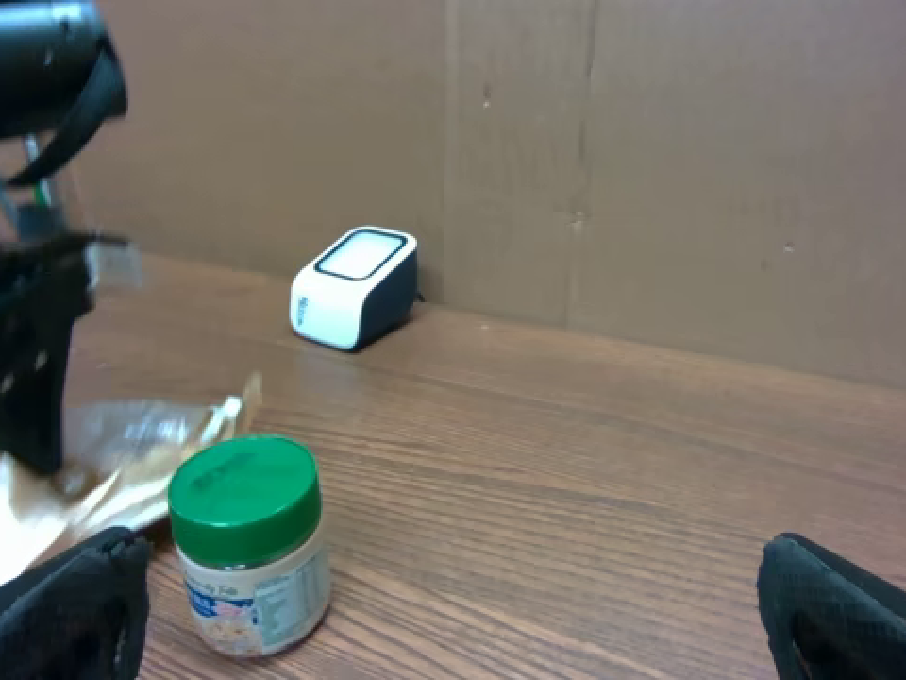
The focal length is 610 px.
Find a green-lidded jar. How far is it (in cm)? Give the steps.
Pixel: (244, 499)
Edges: (180, 557), (322, 536)
Size in pixels = √((322 − 180)² + (557 − 536)²) = 144 px
Physical size ≈ 6.0 cm
Depth = focal length × physical size ÷ size in pixels = 610 × 6.0 ÷ 144 = 25.4 cm
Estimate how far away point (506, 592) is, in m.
0.33
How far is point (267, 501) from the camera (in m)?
0.26
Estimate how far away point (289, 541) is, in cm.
26.6
